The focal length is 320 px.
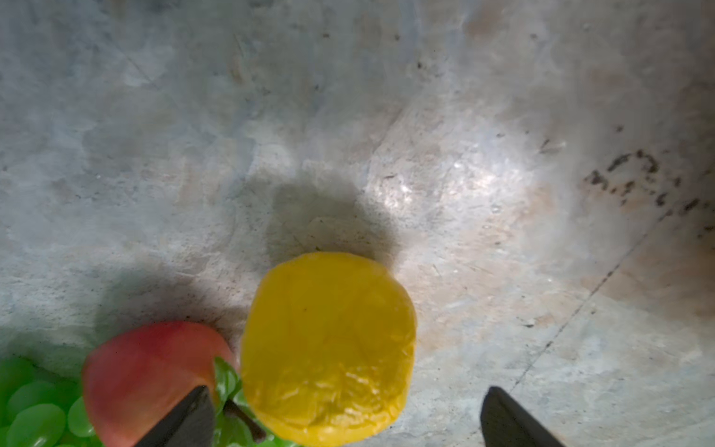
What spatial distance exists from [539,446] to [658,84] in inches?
3.60

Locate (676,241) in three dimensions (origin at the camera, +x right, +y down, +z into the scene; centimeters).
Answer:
(11.5, 0.6, 12.0)

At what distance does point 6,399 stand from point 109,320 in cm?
5.8

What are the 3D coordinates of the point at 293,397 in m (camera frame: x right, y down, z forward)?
(-0.017, 0.043, 0.084)

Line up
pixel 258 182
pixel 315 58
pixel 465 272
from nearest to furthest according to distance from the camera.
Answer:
pixel 315 58
pixel 258 182
pixel 465 272

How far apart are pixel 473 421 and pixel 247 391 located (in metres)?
0.165

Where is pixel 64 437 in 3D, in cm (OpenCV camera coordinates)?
(-13.0, 8.8, 13.7)

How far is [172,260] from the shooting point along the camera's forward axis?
122mm

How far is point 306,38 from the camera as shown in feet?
0.260

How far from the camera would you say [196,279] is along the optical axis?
0.128 meters

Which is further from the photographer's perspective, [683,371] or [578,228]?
[683,371]

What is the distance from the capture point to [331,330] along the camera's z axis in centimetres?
8.9

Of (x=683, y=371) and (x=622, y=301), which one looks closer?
(x=622, y=301)

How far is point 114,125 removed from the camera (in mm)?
91

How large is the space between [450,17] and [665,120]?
7.0 cm

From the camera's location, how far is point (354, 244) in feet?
0.388

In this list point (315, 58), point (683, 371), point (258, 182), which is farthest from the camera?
point (683, 371)

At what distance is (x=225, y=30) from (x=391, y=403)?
0.103 meters

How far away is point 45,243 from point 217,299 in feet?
0.214

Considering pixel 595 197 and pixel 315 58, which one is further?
pixel 595 197

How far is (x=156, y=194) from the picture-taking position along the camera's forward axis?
105 mm

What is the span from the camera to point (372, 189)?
105mm

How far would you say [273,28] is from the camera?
7.8 centimetres
